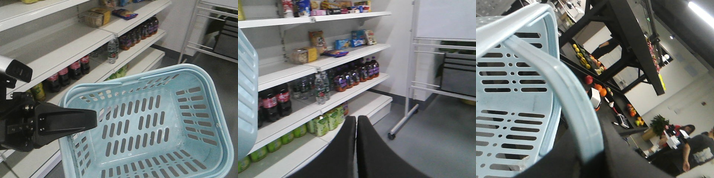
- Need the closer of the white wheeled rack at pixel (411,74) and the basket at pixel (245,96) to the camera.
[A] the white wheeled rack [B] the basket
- B
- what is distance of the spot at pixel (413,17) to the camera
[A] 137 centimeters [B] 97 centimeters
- A
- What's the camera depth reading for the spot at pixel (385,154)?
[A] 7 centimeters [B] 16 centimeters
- A
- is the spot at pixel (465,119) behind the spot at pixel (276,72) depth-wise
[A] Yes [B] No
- A
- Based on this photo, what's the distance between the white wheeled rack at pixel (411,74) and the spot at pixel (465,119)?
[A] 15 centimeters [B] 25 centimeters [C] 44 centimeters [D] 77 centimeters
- D
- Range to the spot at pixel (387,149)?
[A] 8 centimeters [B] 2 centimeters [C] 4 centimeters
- A
